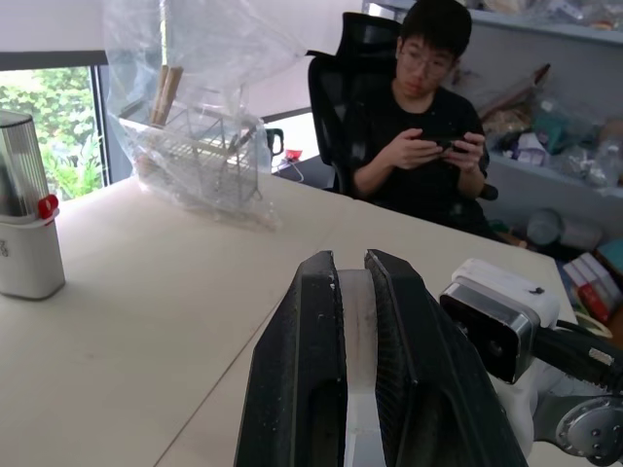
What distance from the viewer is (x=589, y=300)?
1.319m

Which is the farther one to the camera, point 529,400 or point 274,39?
point 274,39

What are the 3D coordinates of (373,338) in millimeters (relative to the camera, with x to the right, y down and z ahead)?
(13, 22, 81)

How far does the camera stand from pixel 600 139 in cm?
138.1

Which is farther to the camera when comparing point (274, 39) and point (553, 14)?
point (553, 14)

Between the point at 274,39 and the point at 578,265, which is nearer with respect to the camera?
the point at 274,39

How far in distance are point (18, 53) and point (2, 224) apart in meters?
0.502

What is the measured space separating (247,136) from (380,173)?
0.593 m

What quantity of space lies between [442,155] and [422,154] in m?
0.047

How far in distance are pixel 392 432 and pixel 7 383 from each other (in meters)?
0.375

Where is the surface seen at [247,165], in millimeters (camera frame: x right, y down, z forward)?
(-96, -105, 569)

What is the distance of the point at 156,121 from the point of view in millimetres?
528

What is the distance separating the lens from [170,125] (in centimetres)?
52.9

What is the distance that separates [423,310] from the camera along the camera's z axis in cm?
7.0

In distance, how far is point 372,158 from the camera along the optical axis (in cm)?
112.7

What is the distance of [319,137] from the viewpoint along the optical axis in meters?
1.219

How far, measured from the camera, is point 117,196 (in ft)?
1.988

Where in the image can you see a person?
[423, 127]
